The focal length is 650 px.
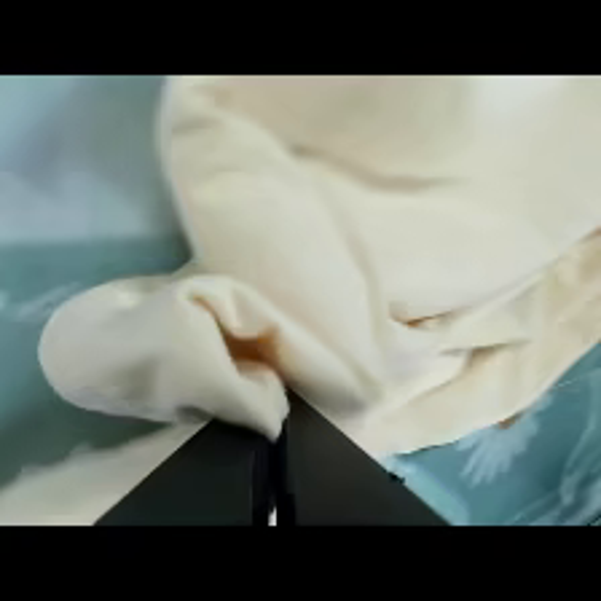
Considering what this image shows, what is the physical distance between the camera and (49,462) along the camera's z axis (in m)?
0.23

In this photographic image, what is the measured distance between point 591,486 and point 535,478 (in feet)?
0.44

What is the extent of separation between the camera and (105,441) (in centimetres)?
24.7

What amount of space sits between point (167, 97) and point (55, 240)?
0.06 meters

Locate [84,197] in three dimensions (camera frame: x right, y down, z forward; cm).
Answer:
(-6.3, -3.7, 20.7)

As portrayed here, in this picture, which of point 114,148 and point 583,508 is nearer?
point 114,148

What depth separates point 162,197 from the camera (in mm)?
224

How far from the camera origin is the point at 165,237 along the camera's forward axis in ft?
0.76

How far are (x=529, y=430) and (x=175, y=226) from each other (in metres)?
0.37

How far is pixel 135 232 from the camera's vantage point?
8.78 inches

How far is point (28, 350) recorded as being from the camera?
215 mm

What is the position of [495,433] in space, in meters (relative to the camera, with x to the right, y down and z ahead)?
(0.152, 0.087, 0.457)

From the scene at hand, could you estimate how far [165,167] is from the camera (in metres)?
0.22

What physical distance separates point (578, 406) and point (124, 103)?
18.74 inches

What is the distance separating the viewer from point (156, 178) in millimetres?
220

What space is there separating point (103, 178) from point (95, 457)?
0.11 meters

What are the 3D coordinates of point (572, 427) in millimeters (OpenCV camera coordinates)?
(250, 100, 550)

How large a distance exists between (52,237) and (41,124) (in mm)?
35

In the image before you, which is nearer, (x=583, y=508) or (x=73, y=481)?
(x=73, y=481)

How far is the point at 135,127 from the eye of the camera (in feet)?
0.68

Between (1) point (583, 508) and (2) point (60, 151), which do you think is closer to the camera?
(2) point (60, 151)
